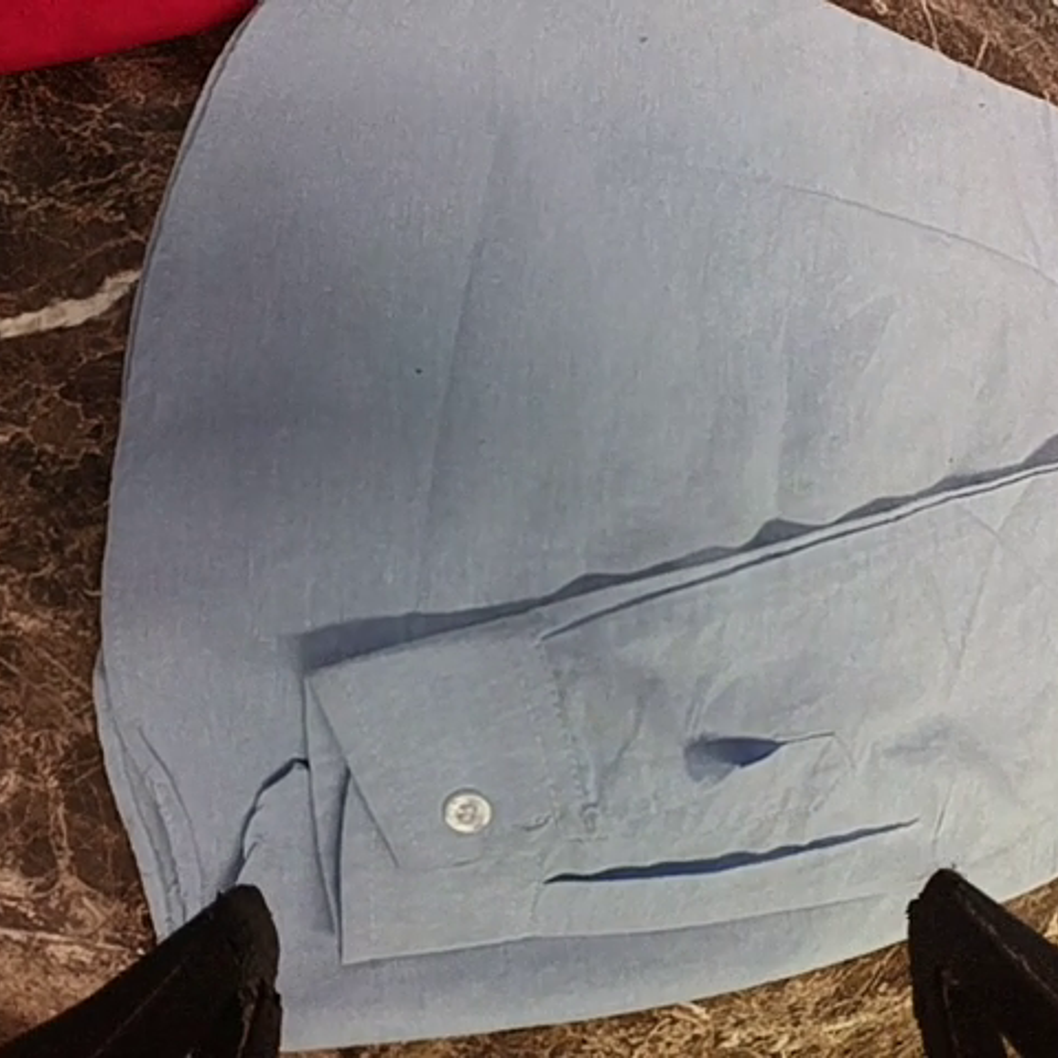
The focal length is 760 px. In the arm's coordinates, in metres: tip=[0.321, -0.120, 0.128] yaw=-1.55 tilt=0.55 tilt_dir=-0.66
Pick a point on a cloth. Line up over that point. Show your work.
Cloth: at (708, 472)
Where the gripper would land: (454, 749)
Error right in the image ≈ 0.076 m
Error up in the image ≈ 0.070 m
Image right, in the arm's axes = (cos(yaw), sin(yaw)) = (cos(-1.55), sin(-1.55)) = (0.021, -1.000)
Image up, in the arm's axes = (-sin(yaw), cos(yaw)) = (1.000, 0.021)
Move = error right · image right + error up · image up = 0.076 · (0.021, -1.000) + 0.070 · (1.000, 0.021) = (0.072, -0.075) m
New position = tip + move = (0.321, -0.120) + (0.072, -0.075) = (0.393, -0.195) m
Distance to move = √(0.072² + (-0.075)²) = 0.104 m
Lined up before the move (within 0.02 m)? 0.104 ≥ 0.02, so no
